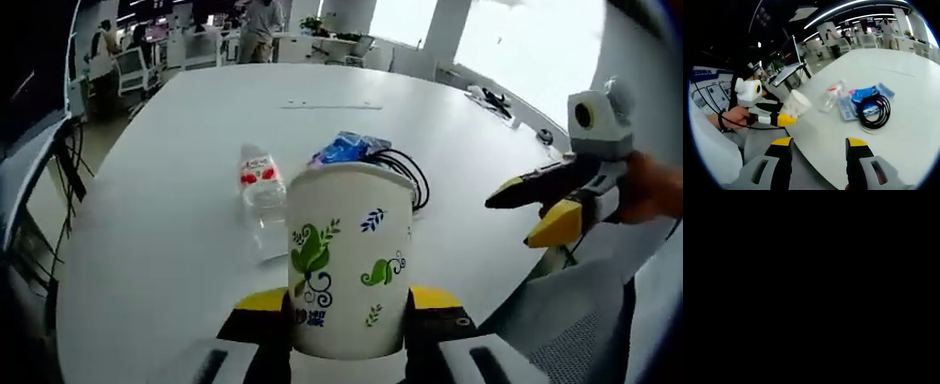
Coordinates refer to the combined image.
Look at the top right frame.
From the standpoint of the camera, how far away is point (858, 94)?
0.278 meters

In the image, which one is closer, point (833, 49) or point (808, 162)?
point (808, 162)

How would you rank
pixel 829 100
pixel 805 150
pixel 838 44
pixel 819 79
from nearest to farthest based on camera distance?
pixel 805 150, pixel 829 100, pixel 819 79, pixel 838 44

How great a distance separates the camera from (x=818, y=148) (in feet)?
0.736

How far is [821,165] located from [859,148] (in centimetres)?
17.5

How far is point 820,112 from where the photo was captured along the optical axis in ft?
1.127

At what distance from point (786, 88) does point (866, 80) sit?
1.682 metres

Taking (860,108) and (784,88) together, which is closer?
(860,108)

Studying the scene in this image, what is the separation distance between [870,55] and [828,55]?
356.2 cm

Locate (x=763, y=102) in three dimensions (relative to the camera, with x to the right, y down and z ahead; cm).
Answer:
(-16.8, 1.1, 22.1)

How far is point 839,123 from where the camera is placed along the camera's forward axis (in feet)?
0.869

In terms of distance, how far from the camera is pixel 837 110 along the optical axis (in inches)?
12.18

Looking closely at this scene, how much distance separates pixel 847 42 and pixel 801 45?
3485mm

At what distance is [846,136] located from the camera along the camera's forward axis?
219 millimetres

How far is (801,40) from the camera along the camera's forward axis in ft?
14.320

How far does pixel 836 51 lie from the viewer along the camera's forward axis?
2.830 m

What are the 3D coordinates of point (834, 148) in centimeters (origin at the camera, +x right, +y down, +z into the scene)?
(5.0, 14.1, 20.5)
